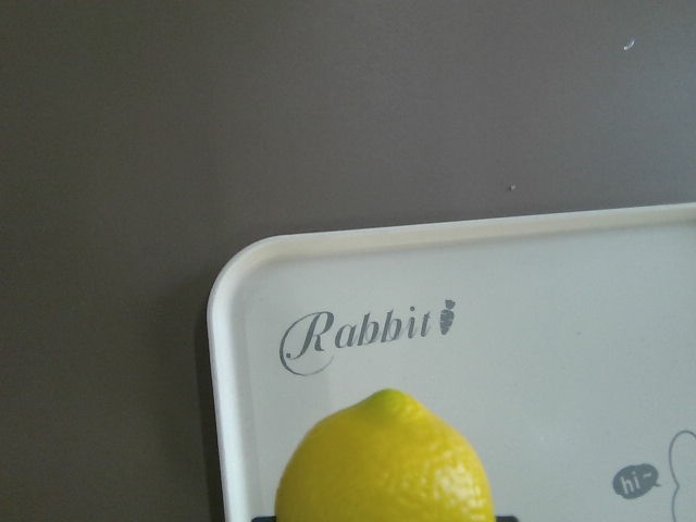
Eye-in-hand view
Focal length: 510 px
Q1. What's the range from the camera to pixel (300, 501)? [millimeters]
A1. 134 mm

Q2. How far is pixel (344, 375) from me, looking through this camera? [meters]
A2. 0.234 m

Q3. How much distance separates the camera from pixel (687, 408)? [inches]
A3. 10.9 in

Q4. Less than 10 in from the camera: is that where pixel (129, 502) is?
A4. Yes

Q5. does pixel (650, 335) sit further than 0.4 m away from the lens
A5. No

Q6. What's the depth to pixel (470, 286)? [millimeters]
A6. 255 mm

